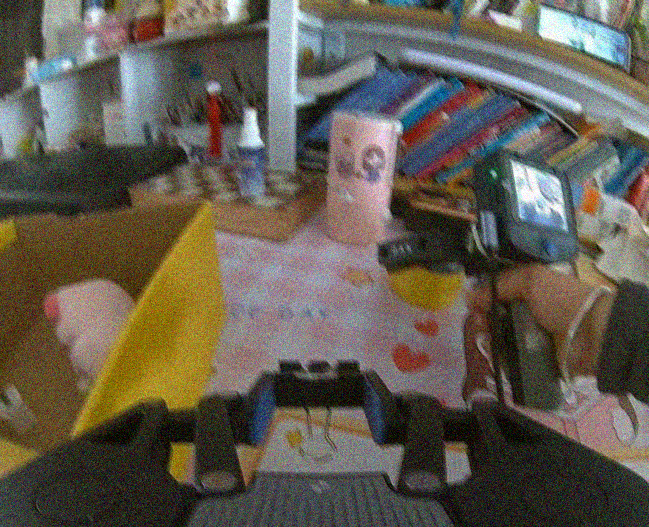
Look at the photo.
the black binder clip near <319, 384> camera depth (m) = 0.13
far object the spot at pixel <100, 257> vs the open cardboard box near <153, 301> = spot at pixel <100, 257>
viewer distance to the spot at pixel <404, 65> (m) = 0.51
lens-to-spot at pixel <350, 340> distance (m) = 0.30
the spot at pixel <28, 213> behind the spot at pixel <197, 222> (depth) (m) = 0.27
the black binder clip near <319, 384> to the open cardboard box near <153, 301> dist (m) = 0.10
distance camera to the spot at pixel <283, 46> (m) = 0.44
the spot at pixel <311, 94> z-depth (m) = 0.51
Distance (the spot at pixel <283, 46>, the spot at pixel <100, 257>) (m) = 0.39
